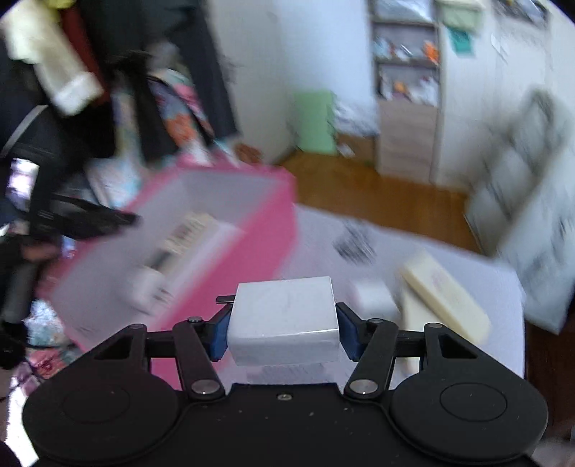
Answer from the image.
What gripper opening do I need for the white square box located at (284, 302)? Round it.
5 centimetres wide.
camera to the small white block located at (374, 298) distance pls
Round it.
28 centimetres from the camera.
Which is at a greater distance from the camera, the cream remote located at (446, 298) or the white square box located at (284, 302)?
The cream remote, I'd say.
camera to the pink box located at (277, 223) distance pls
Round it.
It's roughly 32 centimetres from the lens.
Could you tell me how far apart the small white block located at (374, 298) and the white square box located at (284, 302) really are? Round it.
That's roughly 19 centimetres.
